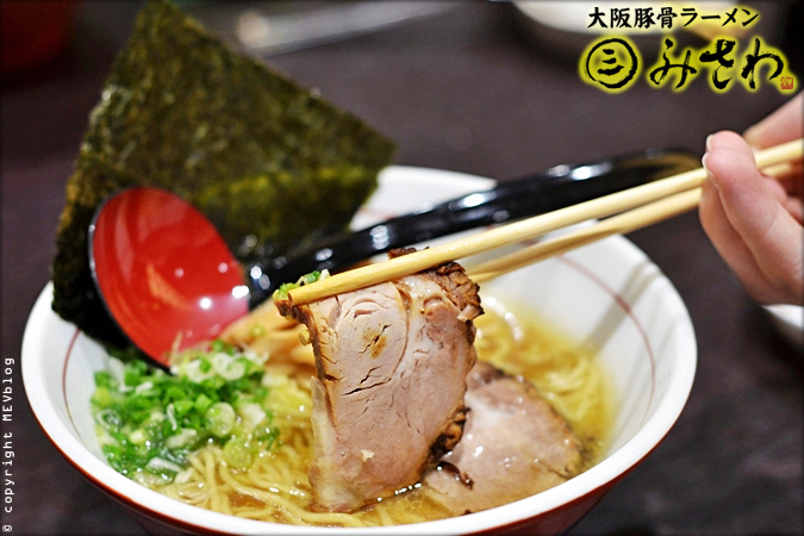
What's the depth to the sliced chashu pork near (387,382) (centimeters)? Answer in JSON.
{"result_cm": 27.3}
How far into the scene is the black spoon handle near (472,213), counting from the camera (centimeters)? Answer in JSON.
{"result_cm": 34.4}
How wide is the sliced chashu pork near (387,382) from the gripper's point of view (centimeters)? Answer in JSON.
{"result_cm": 5.9}
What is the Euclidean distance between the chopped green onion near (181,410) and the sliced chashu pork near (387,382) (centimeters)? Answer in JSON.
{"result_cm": 7.3}
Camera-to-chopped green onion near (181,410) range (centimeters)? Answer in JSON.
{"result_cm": 30.7}
